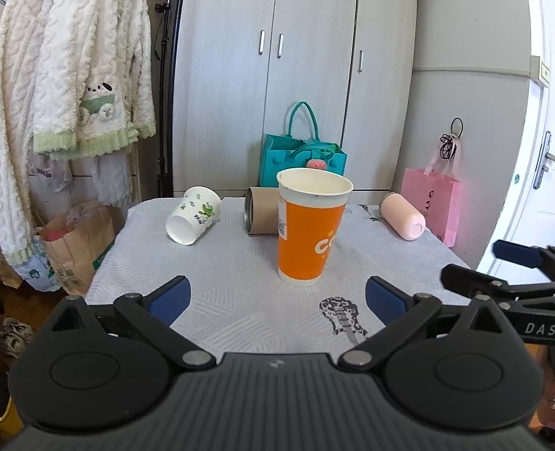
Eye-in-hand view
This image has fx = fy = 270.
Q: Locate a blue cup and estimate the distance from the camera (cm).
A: I can't answer that: there isn't a blue cup in the photo.
Q: what is distance between pixel column 363, row 100 and the wardrobe at column 290, row 80
Roughly is fine.
A: ~34 cm
Q: Find a pink cup. Give the pixel, then the depth in cm.
A: column 404, row 215, 48 cm
Q: Let me know the depth of the grey patterned table at column 235, row 282. Roughly is fine.
A: ~34 cm
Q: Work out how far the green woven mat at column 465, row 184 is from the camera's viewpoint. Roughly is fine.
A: This image doesn't seem to have a green woven mat in it.
